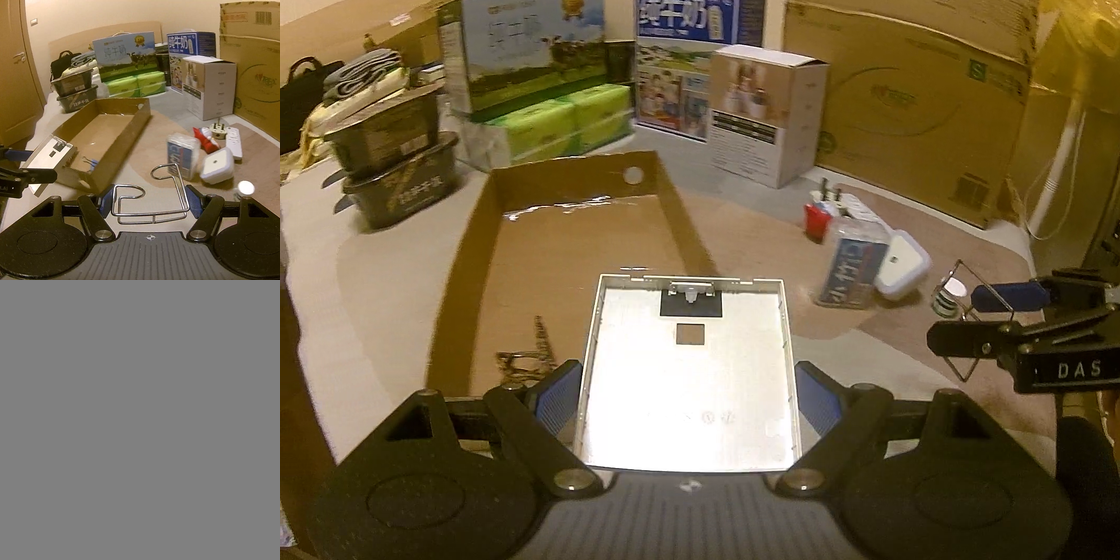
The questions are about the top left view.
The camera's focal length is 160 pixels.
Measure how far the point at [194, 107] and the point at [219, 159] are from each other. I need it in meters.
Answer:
0.269 meters
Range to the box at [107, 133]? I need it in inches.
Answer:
18.8 inches
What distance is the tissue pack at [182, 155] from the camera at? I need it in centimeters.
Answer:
26.7 centimeters
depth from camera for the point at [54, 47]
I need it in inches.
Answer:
52.6 inches
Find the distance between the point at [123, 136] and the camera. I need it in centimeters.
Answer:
36.0 centimeters
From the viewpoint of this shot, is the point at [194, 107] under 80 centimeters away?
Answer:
yes
